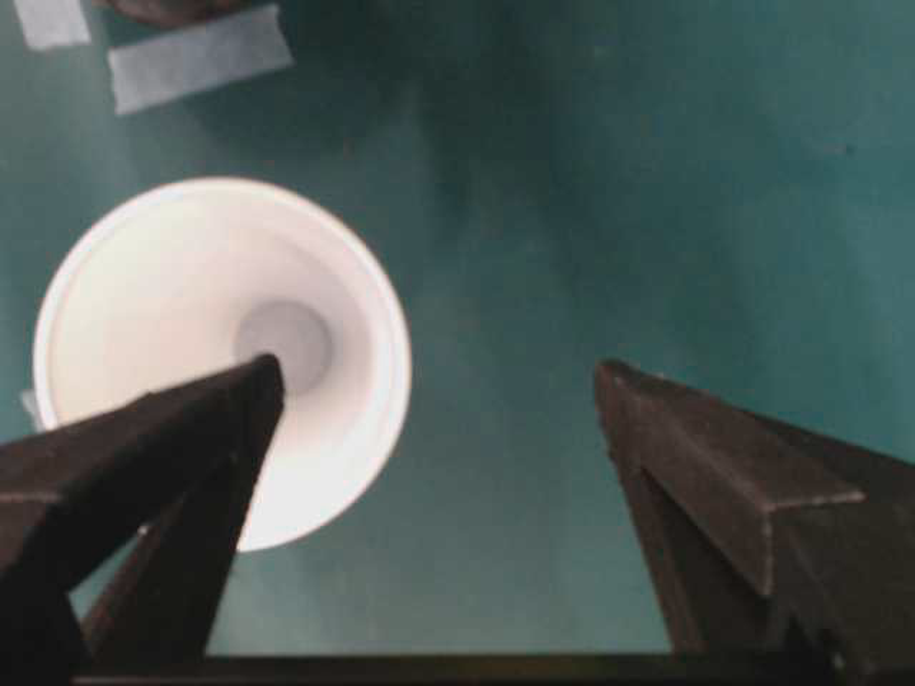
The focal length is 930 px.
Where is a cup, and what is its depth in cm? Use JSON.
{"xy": [215, 345], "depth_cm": 26.8}
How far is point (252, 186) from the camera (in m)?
0.200
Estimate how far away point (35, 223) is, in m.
0.270
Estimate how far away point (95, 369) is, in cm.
21.6
